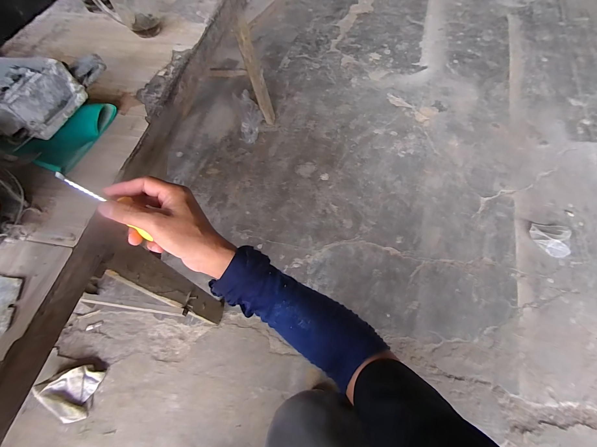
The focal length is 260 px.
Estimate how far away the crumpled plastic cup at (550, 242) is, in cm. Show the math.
Edges: (528, 232), (571, 232)
Real size ≈ 12.7 cm
Size in pixels = 571 - 528 = 43 px
Distance = focal length * real size / size in pixels = 260 * 12.7 / 43 = 76.8 cm
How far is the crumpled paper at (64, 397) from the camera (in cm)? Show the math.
Edges: (41, 404), (105, 372)
Real size ≈ 17.1 cm
Size in pixels = sqrt((105 - 41)^2 + (404 - 372)^2) = 72 px
Distance = focal length * real size / size in pixels = 260 * 17.1 / 72 = 61.8 cm
